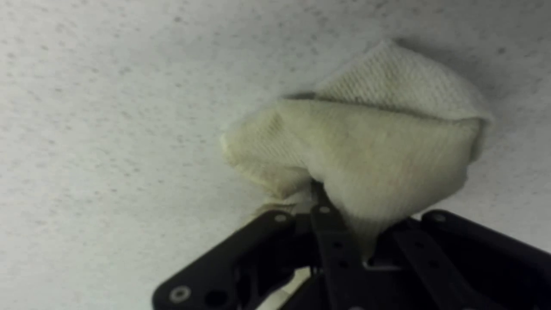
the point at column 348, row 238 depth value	10.1 cm
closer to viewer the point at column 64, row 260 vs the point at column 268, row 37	the point at column 268, row 37
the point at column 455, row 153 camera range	12.8 cm
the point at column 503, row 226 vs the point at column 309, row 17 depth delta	8.3 cm
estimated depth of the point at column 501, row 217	20.6 cm
